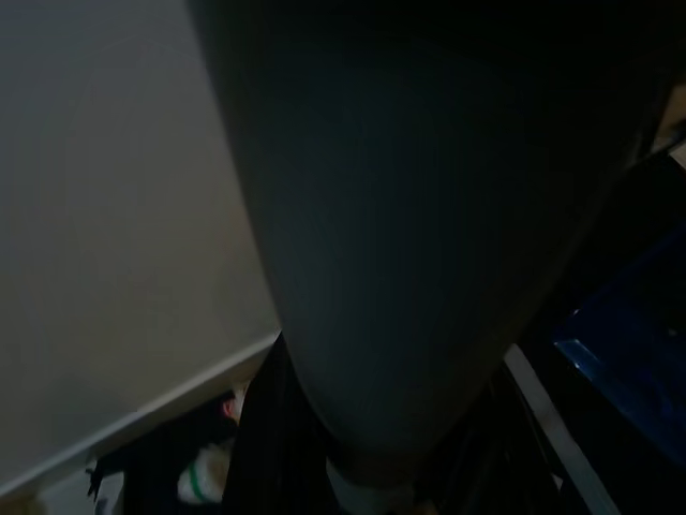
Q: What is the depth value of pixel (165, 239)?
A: The camera is 44.9 cm from pixel (165, 239).
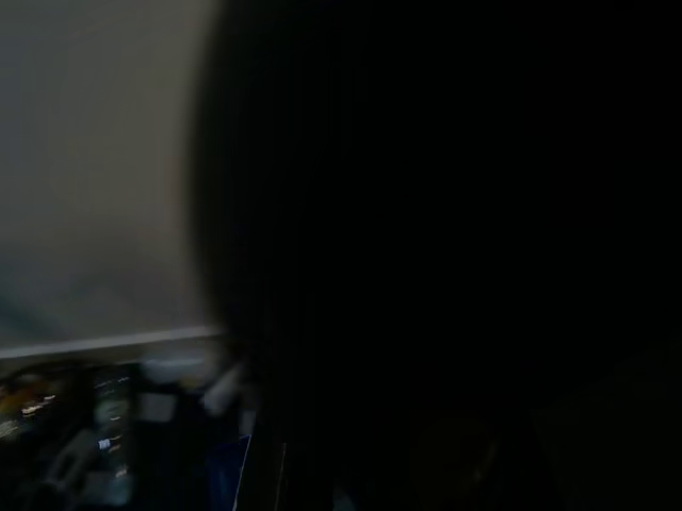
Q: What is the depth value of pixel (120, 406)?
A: The camera is 69.6 cm from pixel (120, 406).
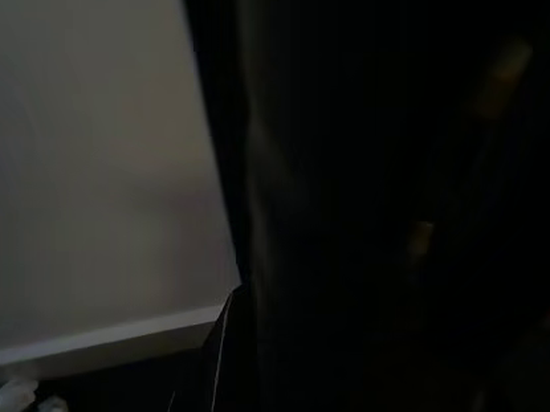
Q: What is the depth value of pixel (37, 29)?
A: The camera is 30.7 cm from pixel (37, 29).
